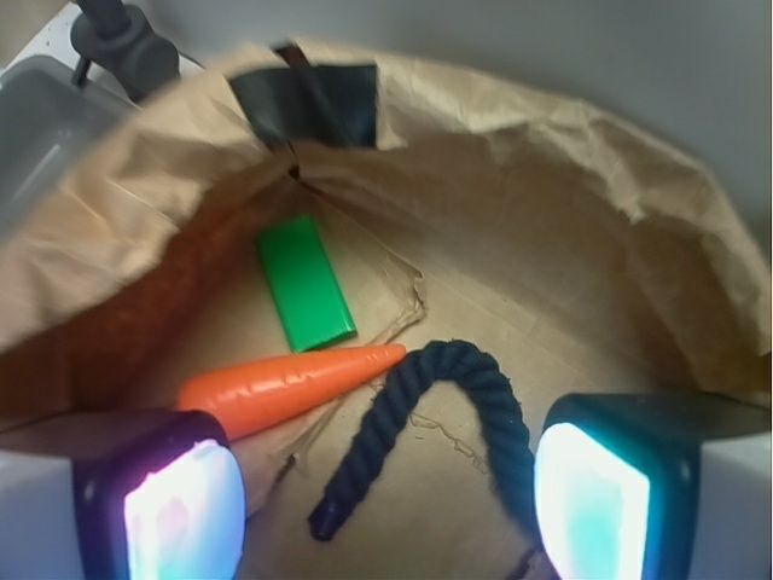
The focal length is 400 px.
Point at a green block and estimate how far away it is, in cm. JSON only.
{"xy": [309, 301], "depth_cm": 17.8}
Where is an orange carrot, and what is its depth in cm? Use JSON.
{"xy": [250, 398], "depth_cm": 15.7}
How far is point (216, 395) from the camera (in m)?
0.155
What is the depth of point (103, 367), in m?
0.169
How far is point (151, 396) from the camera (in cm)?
17.6
